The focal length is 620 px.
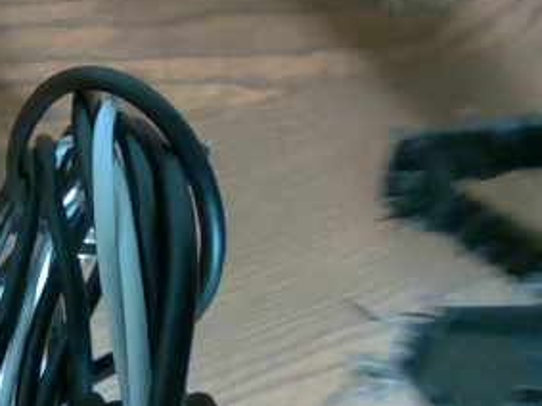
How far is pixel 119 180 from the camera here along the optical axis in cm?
9.5

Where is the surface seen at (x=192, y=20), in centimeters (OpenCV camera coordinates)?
(-4.5, -10.4, 35.2)

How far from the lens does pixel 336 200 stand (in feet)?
1.354

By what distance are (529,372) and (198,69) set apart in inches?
11.45

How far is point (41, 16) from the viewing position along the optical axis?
0.983 ft

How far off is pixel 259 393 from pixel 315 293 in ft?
0.233

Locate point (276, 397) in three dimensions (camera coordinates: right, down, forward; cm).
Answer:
(0.2, 11.7, 38.2)

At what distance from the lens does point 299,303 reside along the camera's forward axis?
39.4cm

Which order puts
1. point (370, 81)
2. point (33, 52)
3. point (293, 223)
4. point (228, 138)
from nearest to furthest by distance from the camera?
point (33, 52), point (228, 138), point (293, 223), point (370, 81)

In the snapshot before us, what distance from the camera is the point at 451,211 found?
0.470 feet

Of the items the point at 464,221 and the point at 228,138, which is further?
the point at 228,138

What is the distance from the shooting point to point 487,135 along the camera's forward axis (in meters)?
0.134

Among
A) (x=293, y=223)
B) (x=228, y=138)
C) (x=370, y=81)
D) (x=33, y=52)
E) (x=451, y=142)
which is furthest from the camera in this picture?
(x=370, y=81)

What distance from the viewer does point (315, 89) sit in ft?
1.328

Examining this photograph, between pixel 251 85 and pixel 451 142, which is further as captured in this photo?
pixel 251 85

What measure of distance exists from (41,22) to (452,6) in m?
0.308

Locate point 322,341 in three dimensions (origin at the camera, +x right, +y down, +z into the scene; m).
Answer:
(0.031, 0.087, 0.404)

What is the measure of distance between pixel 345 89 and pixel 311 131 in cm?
4.0

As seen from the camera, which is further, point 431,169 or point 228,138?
point 228,138

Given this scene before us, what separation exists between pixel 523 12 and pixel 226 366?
368mm

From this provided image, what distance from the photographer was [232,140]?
14.43 inches

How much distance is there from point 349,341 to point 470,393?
1.080 feet

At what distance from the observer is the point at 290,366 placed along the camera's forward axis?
1.274 ft
